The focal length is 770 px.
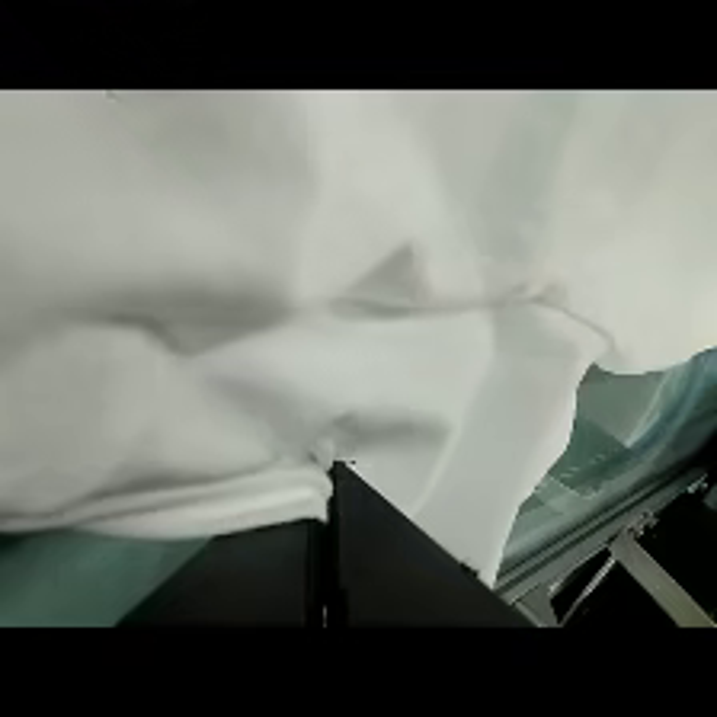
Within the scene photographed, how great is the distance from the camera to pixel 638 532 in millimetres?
544

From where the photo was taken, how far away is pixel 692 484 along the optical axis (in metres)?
0.578

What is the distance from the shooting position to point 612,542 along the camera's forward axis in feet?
1.755

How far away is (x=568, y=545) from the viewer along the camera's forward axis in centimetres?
45.1

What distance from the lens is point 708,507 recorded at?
0.559 meters

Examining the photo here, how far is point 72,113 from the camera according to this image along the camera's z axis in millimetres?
95

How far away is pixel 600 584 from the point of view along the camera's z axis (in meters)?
0.594
